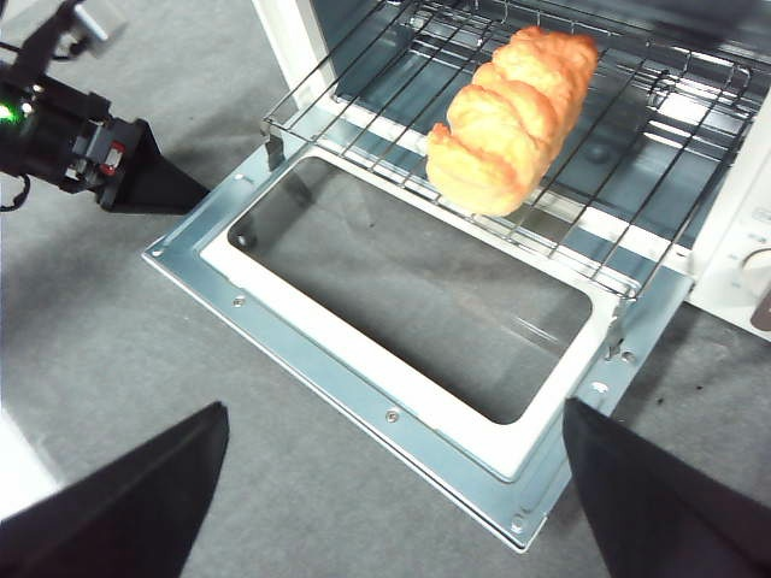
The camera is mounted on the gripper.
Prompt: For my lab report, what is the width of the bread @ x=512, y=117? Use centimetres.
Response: 5.7 centimetres

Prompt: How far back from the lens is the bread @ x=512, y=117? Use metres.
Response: 0.265 metres

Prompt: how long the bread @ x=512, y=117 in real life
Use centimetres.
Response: 10.8 centimetres

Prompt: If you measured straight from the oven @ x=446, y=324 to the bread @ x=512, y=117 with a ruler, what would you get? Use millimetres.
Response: 132 millimetres

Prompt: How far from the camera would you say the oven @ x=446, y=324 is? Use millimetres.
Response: 339 millimetres

